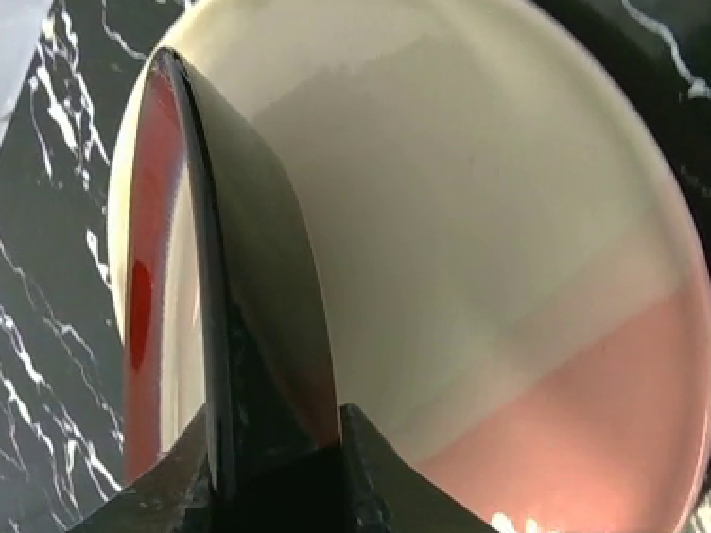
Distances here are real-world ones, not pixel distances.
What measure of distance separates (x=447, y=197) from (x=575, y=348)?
0.047 meters

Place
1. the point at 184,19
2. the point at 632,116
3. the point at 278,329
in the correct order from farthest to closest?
the point at 184,19 > the point at 632,116 > the point at 278,329

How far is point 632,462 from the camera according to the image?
6.53 inches

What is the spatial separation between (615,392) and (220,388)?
0.334 ft

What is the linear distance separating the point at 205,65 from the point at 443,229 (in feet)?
0.314

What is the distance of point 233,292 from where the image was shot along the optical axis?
0.103 m

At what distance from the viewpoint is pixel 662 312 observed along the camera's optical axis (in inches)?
6.16

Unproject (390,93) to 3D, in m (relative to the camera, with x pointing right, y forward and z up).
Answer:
(0.008, 0.191, 0.043)

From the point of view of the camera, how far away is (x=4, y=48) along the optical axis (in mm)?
301

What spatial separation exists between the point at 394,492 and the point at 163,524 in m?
0.030

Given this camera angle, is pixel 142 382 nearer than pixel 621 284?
No

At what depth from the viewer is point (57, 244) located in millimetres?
328

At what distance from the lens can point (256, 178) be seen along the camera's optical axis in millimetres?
126

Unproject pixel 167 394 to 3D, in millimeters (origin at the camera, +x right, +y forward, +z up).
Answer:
(-69, 262, -46)

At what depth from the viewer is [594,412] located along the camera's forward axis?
170mm

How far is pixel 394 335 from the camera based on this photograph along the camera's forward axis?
0.667 feet

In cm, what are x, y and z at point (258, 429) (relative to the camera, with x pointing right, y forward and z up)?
(-1.3, 9.9, -2.2)

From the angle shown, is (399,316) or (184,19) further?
(184,19)

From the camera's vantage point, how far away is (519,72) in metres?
0.168

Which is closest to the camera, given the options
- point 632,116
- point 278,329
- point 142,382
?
point 278,329

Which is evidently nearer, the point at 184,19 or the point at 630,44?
the point at 630,44

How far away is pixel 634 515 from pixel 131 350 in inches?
6.89

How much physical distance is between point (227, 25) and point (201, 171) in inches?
4.77
